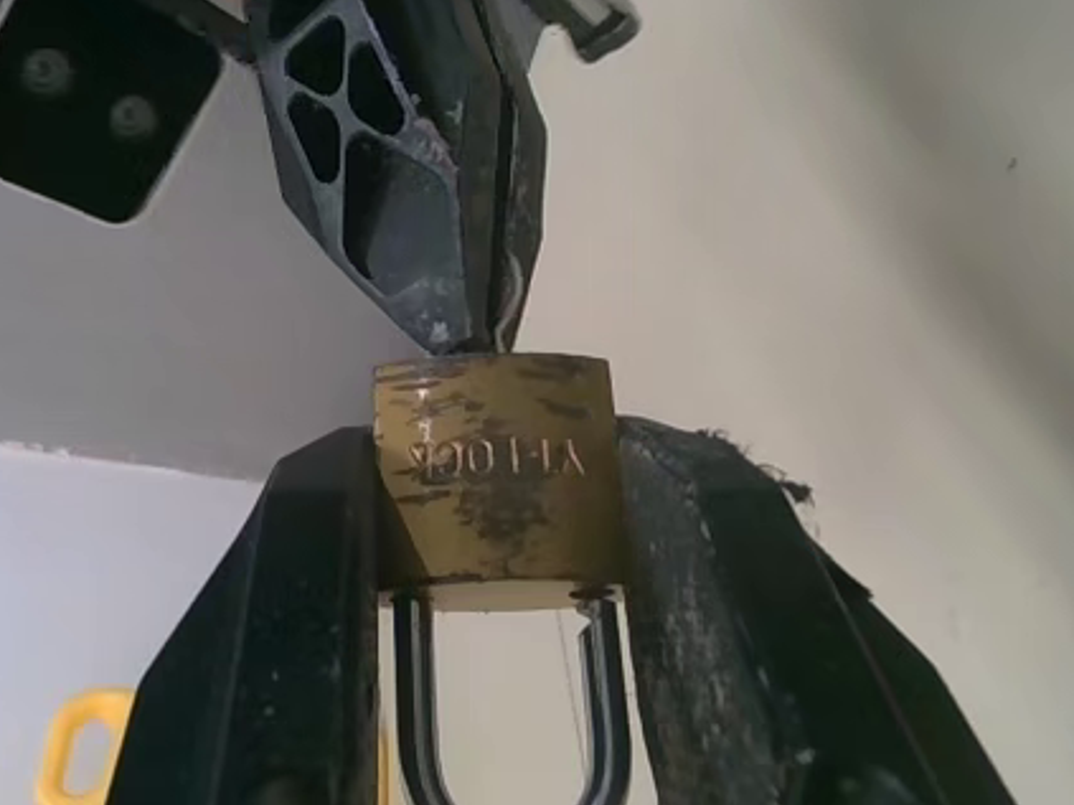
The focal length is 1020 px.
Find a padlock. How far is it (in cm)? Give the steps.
Pixel: (496, 445)
Endpoints: (395, 621), (616, 616)
Span in pixels = √((616 − 395)² + (621 − 616)²) = 221 px
True span ≈ 2.1 cm
Depth = focal length × true span / span in pixels = 1020 × 2.1 / 221 = 9.7 cm
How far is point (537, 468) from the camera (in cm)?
9.1
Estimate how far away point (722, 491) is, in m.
0.079
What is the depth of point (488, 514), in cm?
9.0
